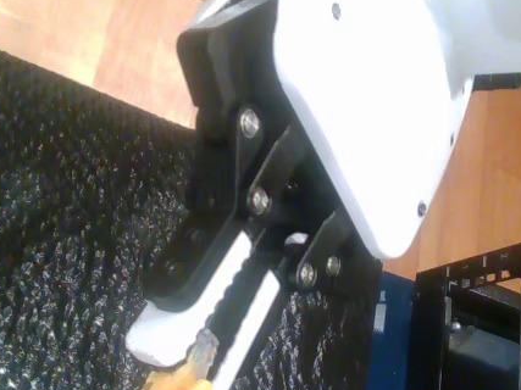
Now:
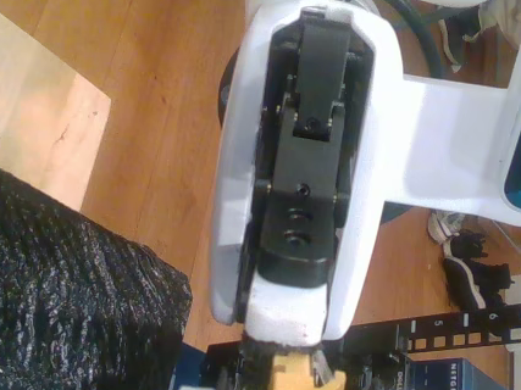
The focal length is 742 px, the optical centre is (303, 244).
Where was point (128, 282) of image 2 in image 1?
hidden
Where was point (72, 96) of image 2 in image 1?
hidden
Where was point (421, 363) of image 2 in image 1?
out of view
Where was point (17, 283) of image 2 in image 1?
hidden
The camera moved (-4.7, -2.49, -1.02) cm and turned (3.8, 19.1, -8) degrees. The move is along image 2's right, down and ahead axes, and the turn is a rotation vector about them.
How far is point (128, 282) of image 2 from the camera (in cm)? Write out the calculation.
Same point in image 1: hidden, so can't triangulate
Depth by eye ≈ 58.1 cm
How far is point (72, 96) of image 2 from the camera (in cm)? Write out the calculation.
Same point in image 1: hidden, so can't triangulate
Depth by eye ≈ 67.9 cm
